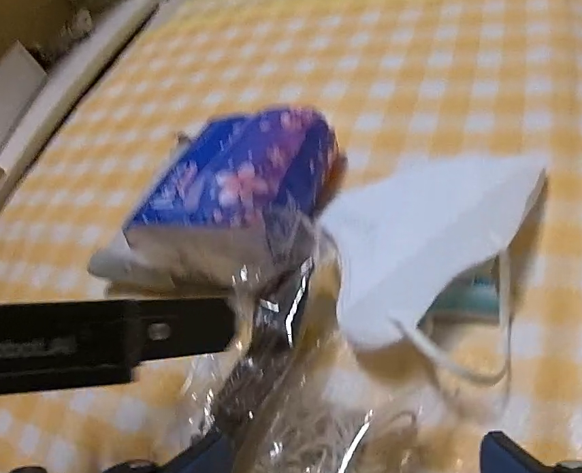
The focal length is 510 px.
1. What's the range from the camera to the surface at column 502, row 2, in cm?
Close to 38.9 centimetres.
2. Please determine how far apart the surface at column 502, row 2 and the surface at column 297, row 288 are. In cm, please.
roughly 33.2 centimetres
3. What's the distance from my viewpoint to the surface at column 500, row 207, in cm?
It's roughly 23.8 centimetres from the lens.
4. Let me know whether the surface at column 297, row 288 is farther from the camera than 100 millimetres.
Yes.
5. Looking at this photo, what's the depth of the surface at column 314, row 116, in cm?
It's 31.0 centimetres away.
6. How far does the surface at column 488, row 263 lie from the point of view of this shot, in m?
The depth is 0.218 metres.
